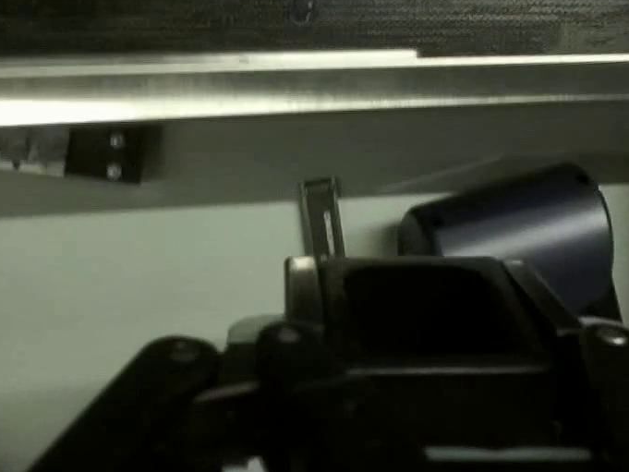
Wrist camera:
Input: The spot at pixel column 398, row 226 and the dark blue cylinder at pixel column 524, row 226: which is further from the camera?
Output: the spot at pixel column 398, row 226
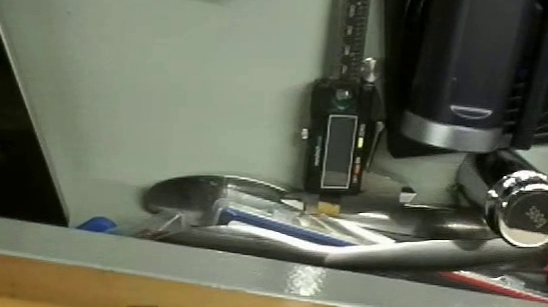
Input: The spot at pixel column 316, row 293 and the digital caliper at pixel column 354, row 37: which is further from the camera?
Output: the digital caliper at pixel column 354, row 37
